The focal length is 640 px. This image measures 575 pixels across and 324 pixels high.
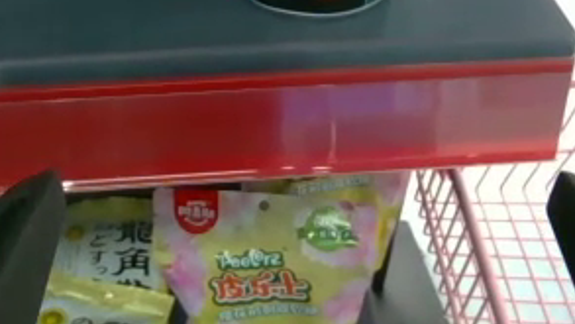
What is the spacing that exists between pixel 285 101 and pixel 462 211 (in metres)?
0.28

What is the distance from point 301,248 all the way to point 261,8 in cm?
25.9

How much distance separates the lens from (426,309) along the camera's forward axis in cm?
120.0

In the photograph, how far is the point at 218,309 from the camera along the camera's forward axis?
1.649ft

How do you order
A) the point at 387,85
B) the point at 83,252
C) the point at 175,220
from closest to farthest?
the point at 387,85 → the point at 175,220 → the point at 83,252

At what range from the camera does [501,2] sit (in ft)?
0.85

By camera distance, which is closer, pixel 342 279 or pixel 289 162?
pixel 289 162

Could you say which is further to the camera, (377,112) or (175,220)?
(175,220)

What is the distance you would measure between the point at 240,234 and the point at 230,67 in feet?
0.85

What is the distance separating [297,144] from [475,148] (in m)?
0.07

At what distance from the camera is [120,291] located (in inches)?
23.39

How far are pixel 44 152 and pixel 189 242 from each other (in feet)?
0.84

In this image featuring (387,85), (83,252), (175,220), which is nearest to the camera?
(387,85)

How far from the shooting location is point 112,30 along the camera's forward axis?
245mm

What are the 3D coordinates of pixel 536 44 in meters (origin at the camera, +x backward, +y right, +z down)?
(-0.244, 0.090, -0.043)

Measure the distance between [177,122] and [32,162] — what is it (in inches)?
2.23

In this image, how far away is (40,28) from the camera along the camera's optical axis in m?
0.25

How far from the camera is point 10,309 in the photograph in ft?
0.30

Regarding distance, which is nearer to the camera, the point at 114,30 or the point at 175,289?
the point at 114,30

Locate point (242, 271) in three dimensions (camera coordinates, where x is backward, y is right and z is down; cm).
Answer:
(-48.6, -3.6, 8.5)

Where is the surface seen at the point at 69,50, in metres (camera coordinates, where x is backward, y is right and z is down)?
(-0.236, -0.080, -0.041)

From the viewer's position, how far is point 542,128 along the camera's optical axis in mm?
254

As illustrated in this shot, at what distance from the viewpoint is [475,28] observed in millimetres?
247
